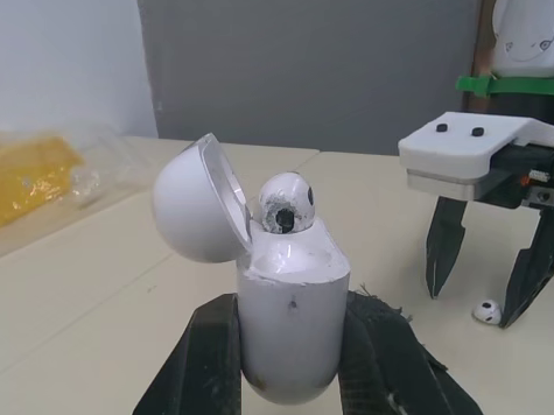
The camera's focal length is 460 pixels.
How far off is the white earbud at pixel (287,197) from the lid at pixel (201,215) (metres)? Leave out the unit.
0.015
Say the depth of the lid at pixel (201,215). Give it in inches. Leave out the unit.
3.0
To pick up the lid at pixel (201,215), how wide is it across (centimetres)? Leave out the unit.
1.6
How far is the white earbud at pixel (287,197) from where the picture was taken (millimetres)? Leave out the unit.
78
